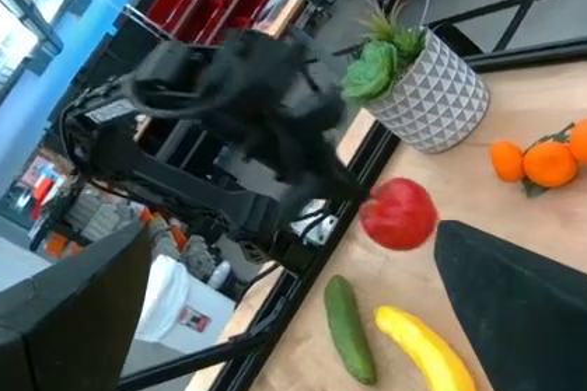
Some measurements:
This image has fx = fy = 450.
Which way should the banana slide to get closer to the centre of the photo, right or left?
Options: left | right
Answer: left
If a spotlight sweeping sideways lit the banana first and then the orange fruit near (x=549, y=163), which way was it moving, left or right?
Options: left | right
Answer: right
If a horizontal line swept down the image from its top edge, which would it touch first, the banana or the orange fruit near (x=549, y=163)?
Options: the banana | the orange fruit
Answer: the orange fruit
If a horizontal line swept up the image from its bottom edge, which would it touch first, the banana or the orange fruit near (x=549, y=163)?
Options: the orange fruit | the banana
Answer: the banana
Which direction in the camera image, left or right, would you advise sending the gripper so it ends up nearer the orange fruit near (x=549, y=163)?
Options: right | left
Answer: right
